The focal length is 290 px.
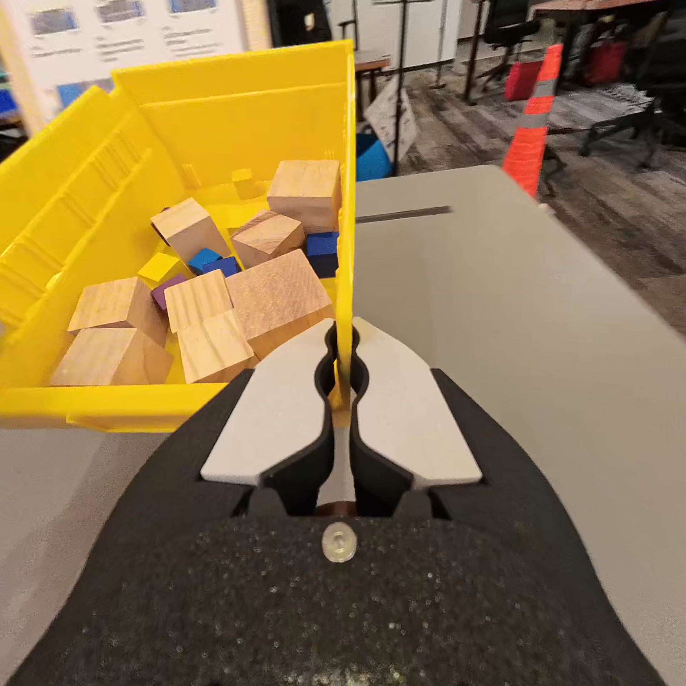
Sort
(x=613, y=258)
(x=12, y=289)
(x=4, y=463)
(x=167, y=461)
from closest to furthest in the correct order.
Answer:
(x=167, y=461) < (x=12, y=289) < (x=4, y=463) < (x=613, y=258)

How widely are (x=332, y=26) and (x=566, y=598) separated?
18.617 ft

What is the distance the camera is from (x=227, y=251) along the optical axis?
0.841 feet

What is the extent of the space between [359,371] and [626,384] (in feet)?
0.946

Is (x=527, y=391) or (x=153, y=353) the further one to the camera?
(x=527, y=391)

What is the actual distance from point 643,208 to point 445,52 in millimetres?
5434

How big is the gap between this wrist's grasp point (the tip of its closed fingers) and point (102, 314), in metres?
0.163

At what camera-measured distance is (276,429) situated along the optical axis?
7.4 cm

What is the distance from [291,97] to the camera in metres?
0.258

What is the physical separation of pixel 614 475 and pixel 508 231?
34.2cm

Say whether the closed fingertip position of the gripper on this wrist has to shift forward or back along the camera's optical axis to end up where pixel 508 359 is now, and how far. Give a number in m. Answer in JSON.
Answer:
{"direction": "forward", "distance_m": 0.138}

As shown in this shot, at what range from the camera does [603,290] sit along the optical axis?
0.326 meters

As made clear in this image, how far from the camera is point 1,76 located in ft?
7.260

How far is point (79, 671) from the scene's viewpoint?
37 mm

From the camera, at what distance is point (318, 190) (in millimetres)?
215

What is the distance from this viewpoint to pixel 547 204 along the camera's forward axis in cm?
170.8

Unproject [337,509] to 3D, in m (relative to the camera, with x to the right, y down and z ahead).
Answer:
(-0.004, 0.120, 0.208)

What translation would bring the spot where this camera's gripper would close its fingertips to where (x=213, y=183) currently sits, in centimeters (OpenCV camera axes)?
(-14.2, -16.5, 17.2)

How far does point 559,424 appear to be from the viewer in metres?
0.236

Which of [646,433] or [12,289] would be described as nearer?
[12,289]

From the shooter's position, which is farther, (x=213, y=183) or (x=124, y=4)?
(x=124, y=4)

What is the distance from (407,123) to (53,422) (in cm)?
252.4

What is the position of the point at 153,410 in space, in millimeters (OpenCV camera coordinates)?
(-89, 32, 136)

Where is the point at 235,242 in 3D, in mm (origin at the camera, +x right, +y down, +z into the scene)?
(-79, -74, 213)

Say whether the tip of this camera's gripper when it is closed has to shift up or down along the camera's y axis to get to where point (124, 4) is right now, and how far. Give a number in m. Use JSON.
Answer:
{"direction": "up", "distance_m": 0.391}

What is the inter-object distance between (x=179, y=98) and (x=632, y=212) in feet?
7.355

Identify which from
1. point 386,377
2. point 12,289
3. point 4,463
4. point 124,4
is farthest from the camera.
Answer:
point 124,4
